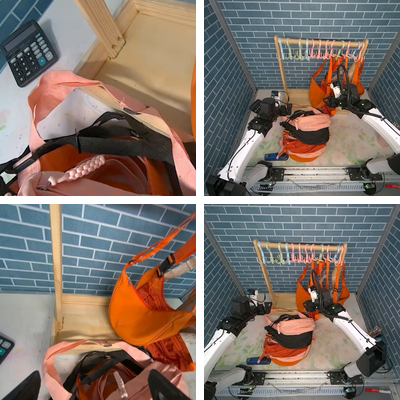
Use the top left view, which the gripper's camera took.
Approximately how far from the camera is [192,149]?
11.85 inches

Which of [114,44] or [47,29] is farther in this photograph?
[47,29]

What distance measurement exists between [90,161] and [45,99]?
0.14 meters

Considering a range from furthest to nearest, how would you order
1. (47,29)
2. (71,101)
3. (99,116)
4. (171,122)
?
1. (47,29)
2. (71,101)
3. (99,116)
4. (171,122)

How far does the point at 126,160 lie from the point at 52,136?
7.67 inches

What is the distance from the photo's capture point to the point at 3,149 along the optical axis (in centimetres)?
55.5

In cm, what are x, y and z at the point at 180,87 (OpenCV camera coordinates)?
(15.6, -1.7, 40.8)

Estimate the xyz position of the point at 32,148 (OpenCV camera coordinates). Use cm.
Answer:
(-10.5, 8.0, 42.0)

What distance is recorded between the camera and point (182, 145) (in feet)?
0.97

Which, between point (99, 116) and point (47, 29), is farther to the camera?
point (47, 29)

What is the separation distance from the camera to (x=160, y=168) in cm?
34.0

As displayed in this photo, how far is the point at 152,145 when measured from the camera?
346 millimetres

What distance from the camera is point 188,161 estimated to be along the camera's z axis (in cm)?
28.3

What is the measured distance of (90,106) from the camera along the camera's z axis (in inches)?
19.33

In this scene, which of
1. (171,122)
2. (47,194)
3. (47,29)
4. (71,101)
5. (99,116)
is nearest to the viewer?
(47,194)

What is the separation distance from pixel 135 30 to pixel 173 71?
14.2cm

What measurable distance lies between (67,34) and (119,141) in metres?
0.36

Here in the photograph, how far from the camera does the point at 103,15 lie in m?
0.44

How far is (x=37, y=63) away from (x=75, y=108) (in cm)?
17.2

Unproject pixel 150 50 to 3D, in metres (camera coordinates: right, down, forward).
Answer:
(0.114, -0.093, 0.474)

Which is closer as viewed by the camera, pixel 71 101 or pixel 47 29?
pixel 71 101

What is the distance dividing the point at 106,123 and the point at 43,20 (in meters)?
0.41

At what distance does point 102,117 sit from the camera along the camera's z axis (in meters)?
0.44
